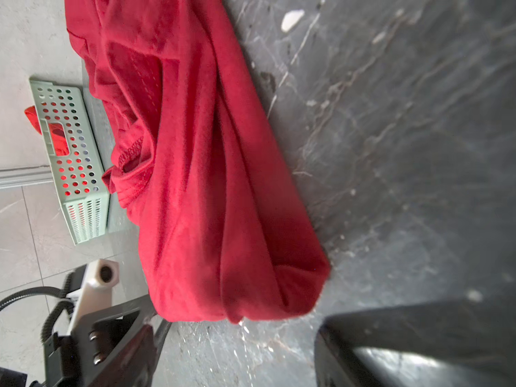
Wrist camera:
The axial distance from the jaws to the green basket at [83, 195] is 324 mm.
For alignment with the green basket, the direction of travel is left.
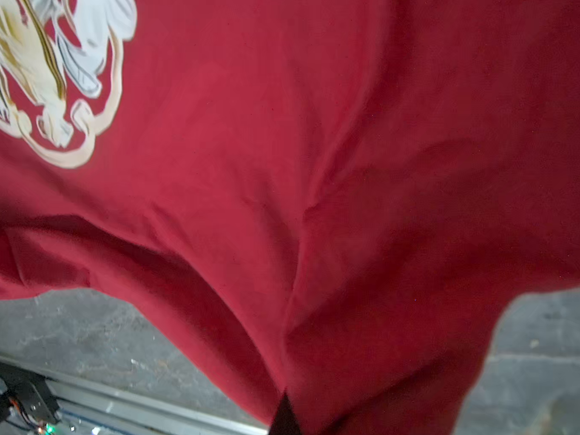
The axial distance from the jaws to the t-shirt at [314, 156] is 56 mm.
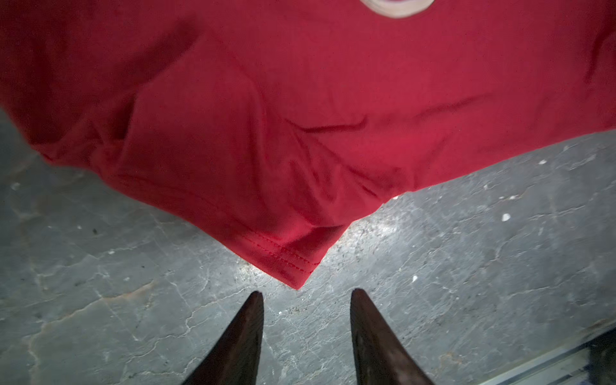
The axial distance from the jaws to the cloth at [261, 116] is 81 mm.
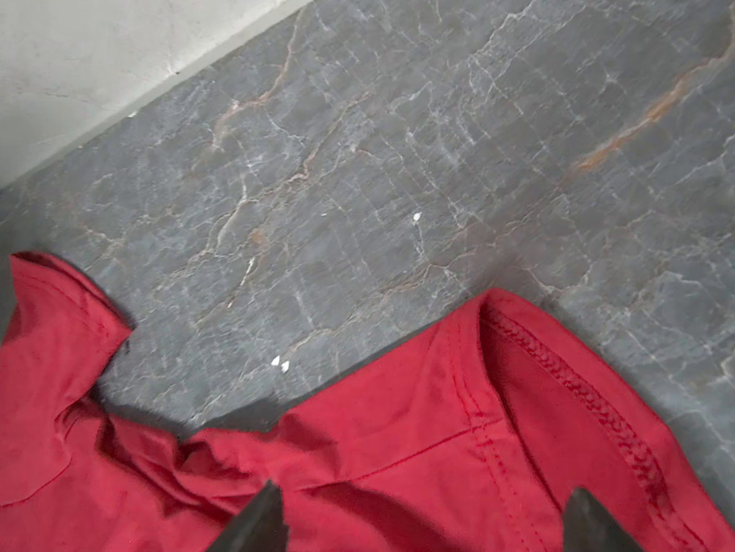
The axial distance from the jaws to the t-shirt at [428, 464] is 68 mm.
